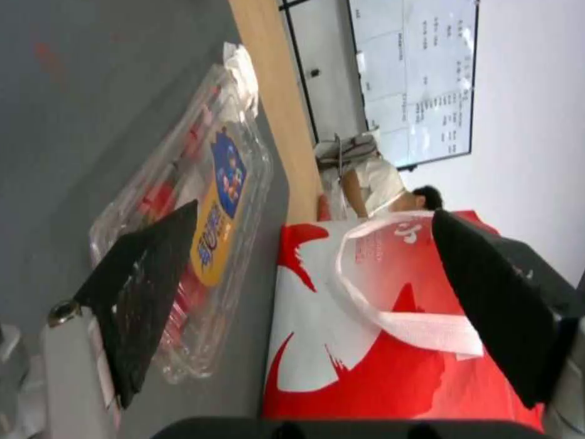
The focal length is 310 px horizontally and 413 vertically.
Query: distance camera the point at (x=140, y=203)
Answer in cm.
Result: 22.4 centimetres
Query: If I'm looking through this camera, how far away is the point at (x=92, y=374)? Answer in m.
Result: 0.061 metres
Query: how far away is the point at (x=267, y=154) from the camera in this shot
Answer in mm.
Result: 484 millimetres
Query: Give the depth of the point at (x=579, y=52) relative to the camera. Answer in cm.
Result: 238.4 centimetres
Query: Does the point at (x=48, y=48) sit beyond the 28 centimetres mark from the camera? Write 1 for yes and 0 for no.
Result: 0
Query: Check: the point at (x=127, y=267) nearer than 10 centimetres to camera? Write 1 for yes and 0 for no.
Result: 1
